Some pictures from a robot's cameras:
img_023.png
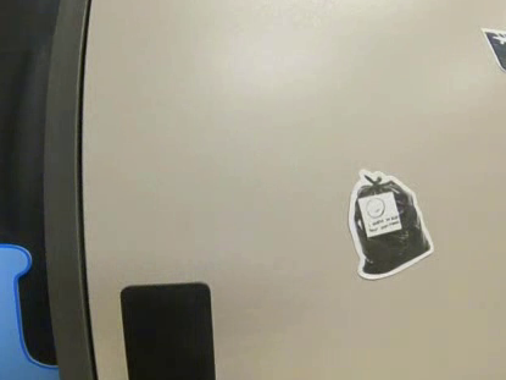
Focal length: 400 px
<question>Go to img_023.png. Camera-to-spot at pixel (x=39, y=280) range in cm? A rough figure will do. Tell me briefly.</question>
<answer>About 51 centimetres.</answer>
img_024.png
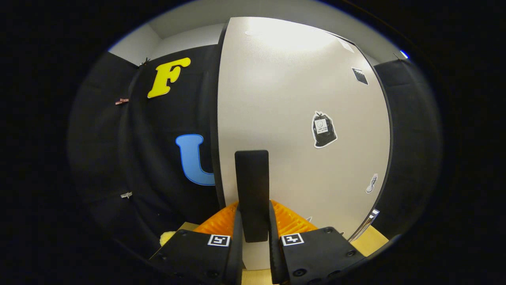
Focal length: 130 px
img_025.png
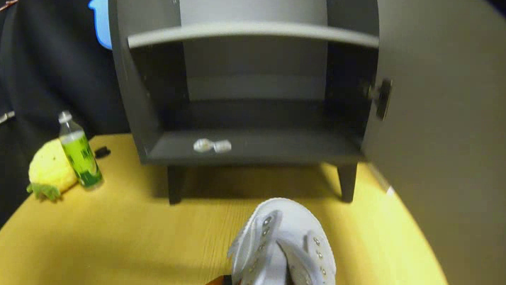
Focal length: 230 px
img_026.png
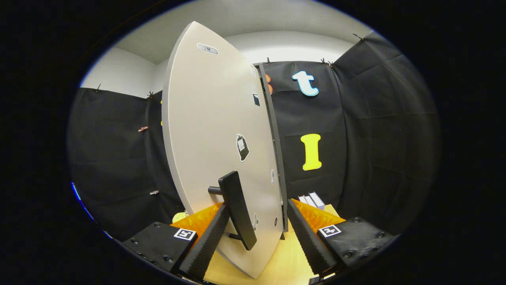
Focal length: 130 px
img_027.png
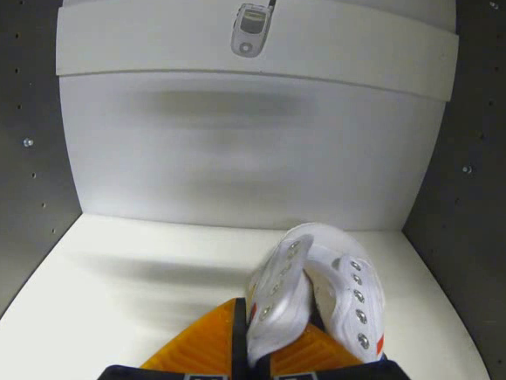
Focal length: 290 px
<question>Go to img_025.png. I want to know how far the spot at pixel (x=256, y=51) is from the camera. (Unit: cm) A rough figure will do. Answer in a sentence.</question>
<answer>That's 50 centimetres.</answer>
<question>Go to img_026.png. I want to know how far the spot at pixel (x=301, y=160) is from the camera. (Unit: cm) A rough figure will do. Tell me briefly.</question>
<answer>Close to 90 centimetres.</answer>
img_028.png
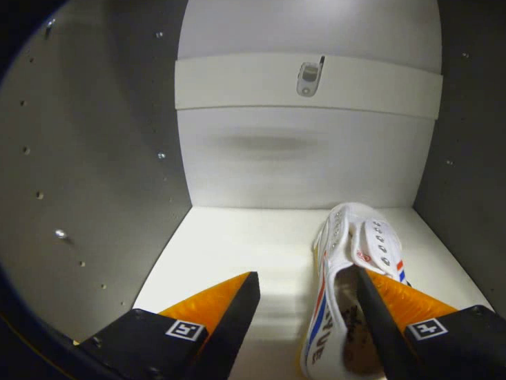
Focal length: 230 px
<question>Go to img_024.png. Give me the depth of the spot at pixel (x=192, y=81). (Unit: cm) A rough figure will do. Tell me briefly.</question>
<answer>55 centimetres.</answer>
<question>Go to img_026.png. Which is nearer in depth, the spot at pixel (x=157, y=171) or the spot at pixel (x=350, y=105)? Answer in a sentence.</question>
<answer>It's the spot at pixel (x=350, y=105).</answer>
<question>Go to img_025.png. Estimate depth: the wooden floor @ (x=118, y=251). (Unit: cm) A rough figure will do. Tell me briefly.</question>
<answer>Somewhere near 28 centimetres.</answer>
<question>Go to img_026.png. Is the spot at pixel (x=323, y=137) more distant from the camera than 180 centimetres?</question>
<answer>no</answer>
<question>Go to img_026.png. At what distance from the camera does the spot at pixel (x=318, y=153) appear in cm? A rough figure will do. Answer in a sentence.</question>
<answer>The spot at pixel (x=318, y=153) sits about 88 centimetres away.</answer>
